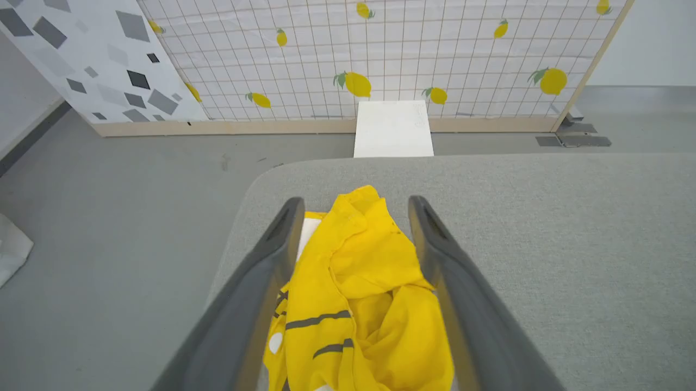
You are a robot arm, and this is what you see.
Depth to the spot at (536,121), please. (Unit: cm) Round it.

It's about 87 cm away.

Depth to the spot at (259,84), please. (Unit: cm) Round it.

It's about 84 cm away.

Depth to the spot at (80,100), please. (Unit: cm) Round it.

It's about 94 cm away.

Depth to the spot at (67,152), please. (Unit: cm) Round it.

It's about 111 cm away.

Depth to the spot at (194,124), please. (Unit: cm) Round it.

It's about 100 cm away.

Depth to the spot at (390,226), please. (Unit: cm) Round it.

It's about 32 cm away.

